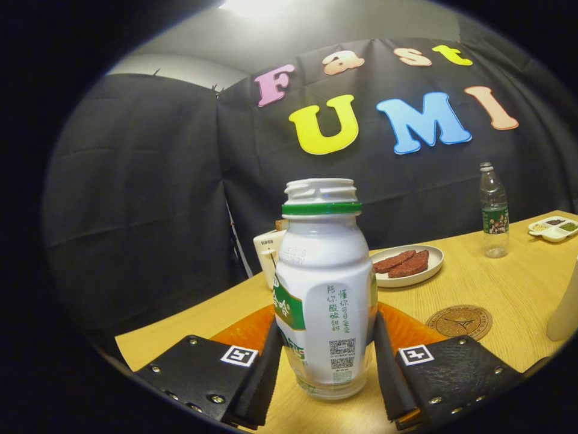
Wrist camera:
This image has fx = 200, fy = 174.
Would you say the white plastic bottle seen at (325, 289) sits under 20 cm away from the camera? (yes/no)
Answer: yes
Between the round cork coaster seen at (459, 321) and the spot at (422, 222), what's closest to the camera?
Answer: round cork coaster seen at (459, 321)
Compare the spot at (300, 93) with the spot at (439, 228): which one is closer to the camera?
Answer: spot at (439, 228)
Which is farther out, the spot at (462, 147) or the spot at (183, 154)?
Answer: spot at (183, 154)
